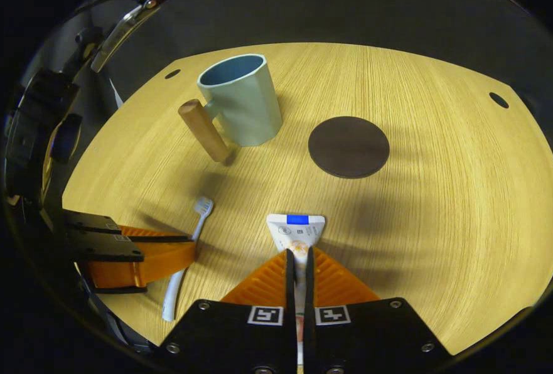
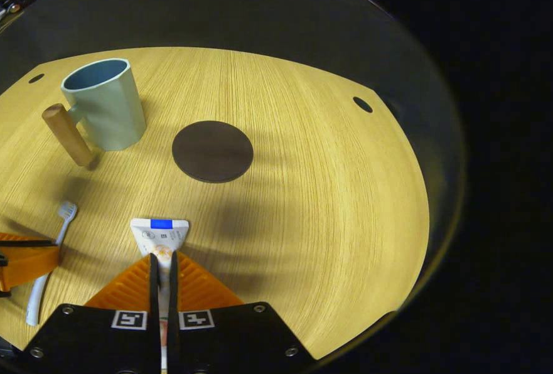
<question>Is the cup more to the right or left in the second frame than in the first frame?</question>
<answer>Left.</answer>
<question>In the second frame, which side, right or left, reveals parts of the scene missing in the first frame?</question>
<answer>Right.</answer>
